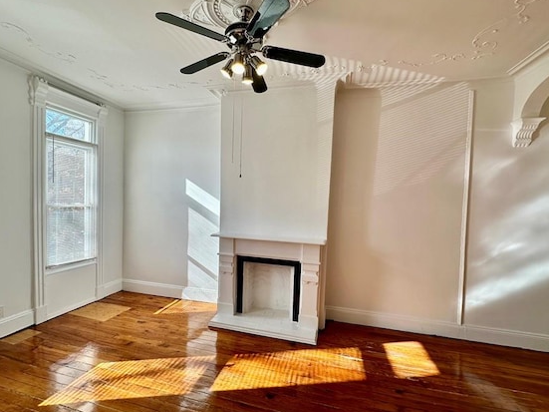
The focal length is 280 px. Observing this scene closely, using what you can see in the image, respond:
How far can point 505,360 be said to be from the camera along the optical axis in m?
2.66

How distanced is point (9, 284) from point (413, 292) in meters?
4.25

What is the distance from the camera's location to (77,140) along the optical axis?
3.45m

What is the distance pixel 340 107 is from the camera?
10.8 ft

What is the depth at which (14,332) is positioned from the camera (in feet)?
9.16

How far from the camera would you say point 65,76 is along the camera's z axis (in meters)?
3.08

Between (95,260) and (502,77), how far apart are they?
5.21 m

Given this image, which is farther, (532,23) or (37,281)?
(37,281)

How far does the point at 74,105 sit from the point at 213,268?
2655mm

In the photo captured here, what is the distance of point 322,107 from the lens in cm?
306

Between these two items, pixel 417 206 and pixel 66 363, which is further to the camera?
pixel 417 206

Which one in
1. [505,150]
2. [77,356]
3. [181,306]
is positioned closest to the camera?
[77,356]

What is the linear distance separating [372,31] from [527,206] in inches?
92.9

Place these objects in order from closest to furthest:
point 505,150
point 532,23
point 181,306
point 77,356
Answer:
point 532,23
point 77,356
point 505,150
point 181,306

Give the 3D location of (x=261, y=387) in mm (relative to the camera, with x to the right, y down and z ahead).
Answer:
(-100, 1395, 2139)

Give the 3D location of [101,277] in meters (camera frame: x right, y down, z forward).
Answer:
(-2.40, 0.99, 3.83)

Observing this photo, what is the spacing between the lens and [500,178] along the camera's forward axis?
2.94 meters

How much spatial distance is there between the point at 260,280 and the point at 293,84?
2.32 m

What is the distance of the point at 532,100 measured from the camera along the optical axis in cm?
265

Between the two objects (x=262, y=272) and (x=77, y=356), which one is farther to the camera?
(x=262, y=272)

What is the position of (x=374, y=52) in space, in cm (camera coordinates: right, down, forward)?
(86, -133, 247)

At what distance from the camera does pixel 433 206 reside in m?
3.10

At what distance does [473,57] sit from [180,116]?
3.36 metres
